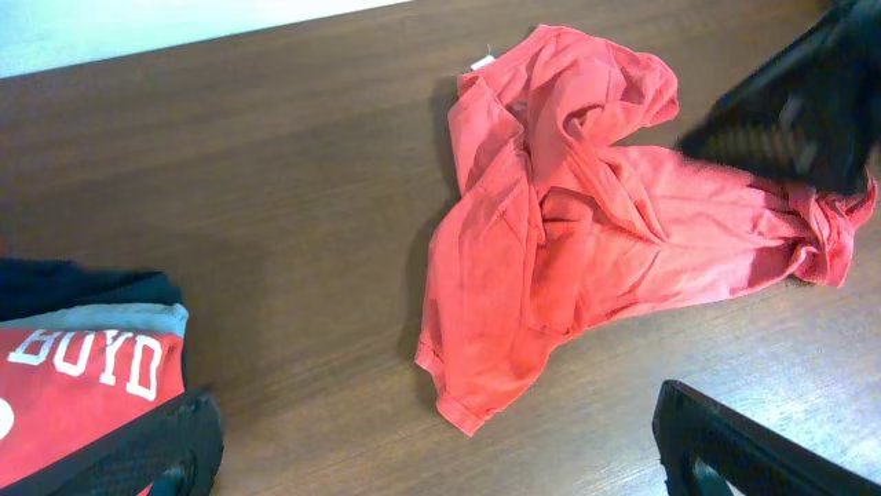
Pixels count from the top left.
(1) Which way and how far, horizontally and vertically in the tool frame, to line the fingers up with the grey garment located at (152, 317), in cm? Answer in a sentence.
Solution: In the gripper's frame, pointing the fingers straight at the grey garment located at (152, 317) calls for a shift of 22.6 cm to the left and 12.8 cm down.
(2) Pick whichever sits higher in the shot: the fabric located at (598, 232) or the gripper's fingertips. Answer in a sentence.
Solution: In the shot, the fabric located at (598, 232) appears higher than the gripper's fingertips.
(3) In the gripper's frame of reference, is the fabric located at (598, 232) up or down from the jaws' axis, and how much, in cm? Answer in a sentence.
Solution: The TCP, moving up or down in gripper coordinates to center on the fabric located at (598, 232), needs to go 12.4 cm down.
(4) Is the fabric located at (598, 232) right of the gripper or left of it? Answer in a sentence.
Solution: To center on the fabric located at (598, 232), the arm must translate right.
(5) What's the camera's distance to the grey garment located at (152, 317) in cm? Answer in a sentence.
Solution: Relative to the camera, the grey garment located at (152, 317) sits at a depth of 34.6 cm.
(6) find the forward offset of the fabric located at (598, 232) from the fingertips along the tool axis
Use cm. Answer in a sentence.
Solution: In the pointing direction, the distance still to close between the jaws and the fabric located at (598, 232) is 37.0 cm.
